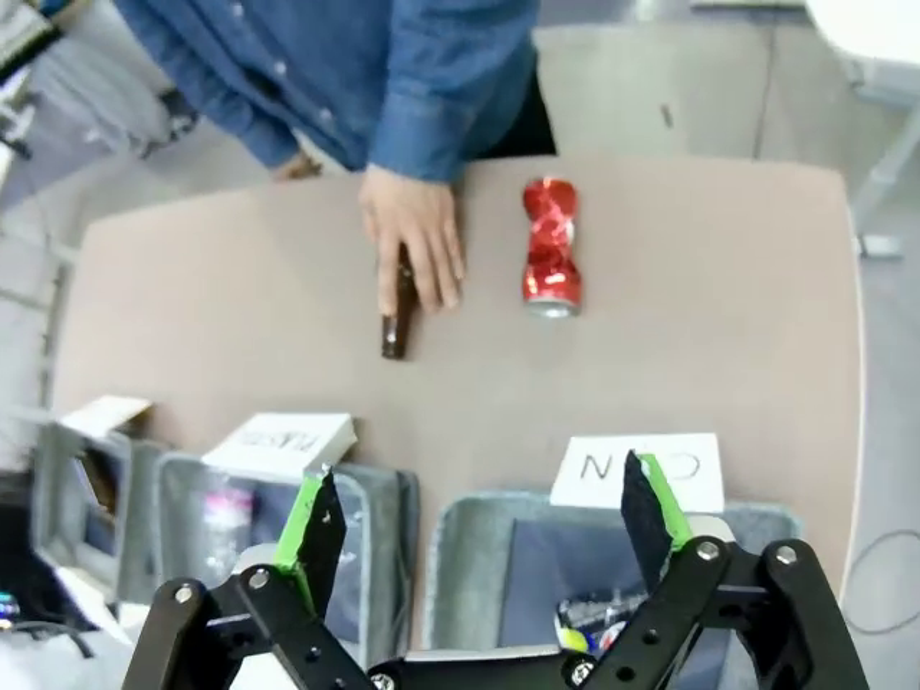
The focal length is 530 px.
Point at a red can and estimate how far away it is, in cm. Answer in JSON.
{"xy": [551, 197], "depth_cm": 47.7}
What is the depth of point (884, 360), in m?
1.036
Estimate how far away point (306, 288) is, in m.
0.605
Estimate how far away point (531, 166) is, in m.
0.544
